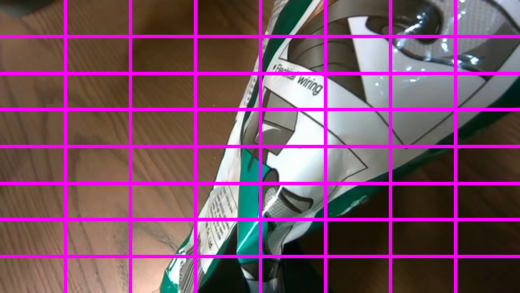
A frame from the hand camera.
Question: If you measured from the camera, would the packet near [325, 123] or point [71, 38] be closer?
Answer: Pretty sure it's the packet near [325, 123].

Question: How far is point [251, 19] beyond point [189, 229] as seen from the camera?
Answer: Close to 8.9 centimetres.

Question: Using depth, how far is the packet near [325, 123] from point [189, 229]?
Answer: About 20.0 centimetres, straight-line.

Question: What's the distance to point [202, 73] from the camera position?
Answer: Looks like 29.6 centimetres.

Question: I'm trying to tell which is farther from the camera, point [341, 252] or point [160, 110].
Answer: point [160, 110]

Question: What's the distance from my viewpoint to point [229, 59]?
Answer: Its depth is about 30.0 centimetres.

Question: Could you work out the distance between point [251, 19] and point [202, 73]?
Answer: They're about 9.4 centimetres apart.

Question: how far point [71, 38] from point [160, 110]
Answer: About 18.8 centimetres apart.

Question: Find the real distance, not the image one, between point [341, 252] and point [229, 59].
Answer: Approximately 22.6 centimetres.

